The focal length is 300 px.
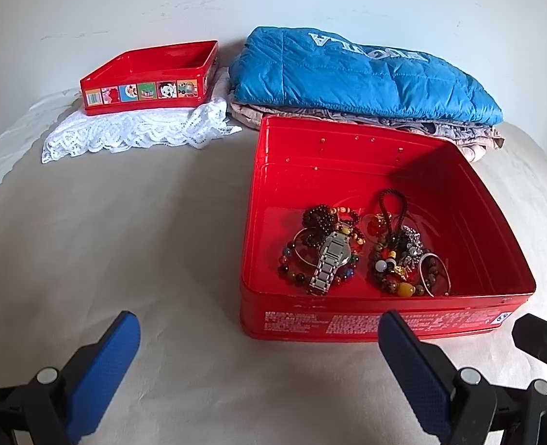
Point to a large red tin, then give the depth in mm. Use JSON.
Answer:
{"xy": [369, 332], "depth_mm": 200}

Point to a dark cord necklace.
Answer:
(395,206)

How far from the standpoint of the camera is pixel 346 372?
7.72 inches

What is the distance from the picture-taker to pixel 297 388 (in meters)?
0.187

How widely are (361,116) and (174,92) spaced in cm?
29.8

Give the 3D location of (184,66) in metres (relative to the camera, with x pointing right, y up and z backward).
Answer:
(-0.201, 0.362, -0.597)

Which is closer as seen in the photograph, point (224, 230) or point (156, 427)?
point (156, 427)

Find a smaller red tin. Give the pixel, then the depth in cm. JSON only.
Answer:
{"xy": [151, 82], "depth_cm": 41.2}

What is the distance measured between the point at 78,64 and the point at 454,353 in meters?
0.909

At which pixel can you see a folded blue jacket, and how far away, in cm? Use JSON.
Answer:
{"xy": [360, 75], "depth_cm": 39.3}

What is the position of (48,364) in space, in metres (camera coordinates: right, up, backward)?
(-0.184, -0.115, -0.172)

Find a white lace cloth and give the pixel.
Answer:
(141,133)

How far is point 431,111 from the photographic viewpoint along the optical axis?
0.393 meters

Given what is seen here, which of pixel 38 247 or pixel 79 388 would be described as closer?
pixel 79 388

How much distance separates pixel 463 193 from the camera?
300 mm

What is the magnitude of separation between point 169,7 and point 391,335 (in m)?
0.718

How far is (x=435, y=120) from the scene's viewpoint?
419 mm

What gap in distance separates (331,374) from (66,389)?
18.3 centimetres

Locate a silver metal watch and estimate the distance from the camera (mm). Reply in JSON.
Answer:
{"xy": [330, 259], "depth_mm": 250}

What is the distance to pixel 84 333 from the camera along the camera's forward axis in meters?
0.198

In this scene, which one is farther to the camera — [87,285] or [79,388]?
[87,285]

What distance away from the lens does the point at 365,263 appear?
0.272m

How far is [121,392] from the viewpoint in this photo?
0.170 meters
